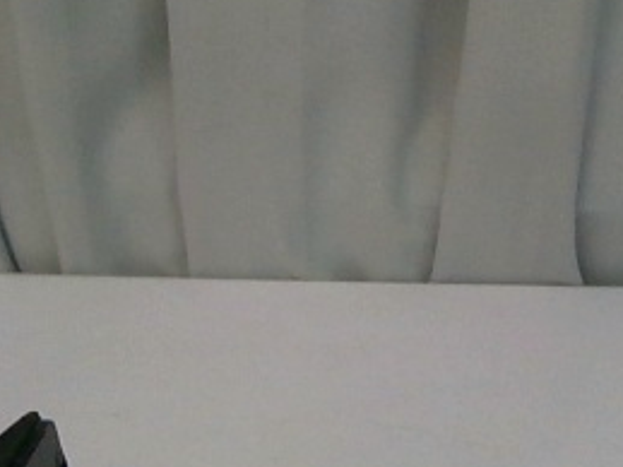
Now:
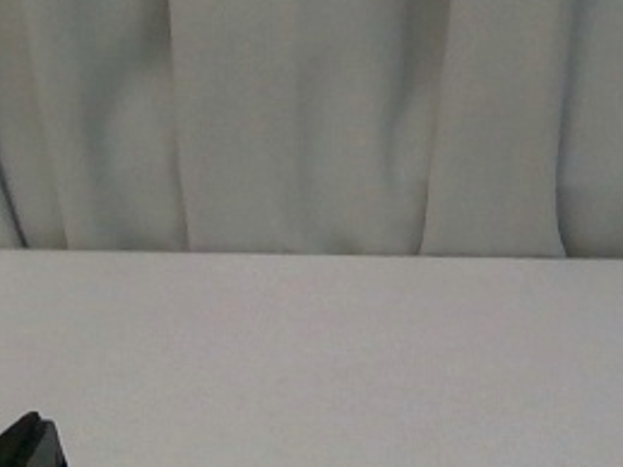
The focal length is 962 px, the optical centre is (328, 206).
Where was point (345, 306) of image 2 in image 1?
[352, 336]
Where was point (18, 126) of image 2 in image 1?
[9, 147]
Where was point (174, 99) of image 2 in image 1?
[173, 121]
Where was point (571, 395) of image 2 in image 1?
[591, 436]
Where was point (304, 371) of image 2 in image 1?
[309, 408]
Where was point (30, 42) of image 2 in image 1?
[20, 61]
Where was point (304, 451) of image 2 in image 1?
out of view
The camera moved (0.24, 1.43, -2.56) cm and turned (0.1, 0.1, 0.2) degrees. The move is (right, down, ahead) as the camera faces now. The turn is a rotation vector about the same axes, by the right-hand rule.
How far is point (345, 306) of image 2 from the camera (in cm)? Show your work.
In image 1: (352, 336)
Lens distortion: small
Without the rotation = (352, 336) rotated by (-0.1, -0.1, -0.2) degrees = (351, 338)
Disparity in y = 338 - 306 = 32 px
Pixels from centre = 338 - 206 = 132 px
Depth = (focal length × move down - pixels from centre × move ahead) / disparity = (962 × 1.43 - 132 × (-2.56)) / 32 = (1375.66 - (-337.92)) / 32 = 1713.58 / 32 = 53.5 cm
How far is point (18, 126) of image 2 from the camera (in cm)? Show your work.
In image 1: (9, 147)
Lens distortion: small
Without the rotation = (9, 147) rotated by (-0.1, -0.1, -0.2) degrees = (7, 150)
Disparity in y = 150 - 126 = 24 px
Pixels from centre = 150 - 206 = -56 px
Depth = (focal length × move down - pixels from centre × move ahead) / disparity = (962 × 1.43 - (-56) × (-2.56)) / 24 = (1375.66 - 143.36) / 24 = 1232.3 / 24 = 51.3 cm
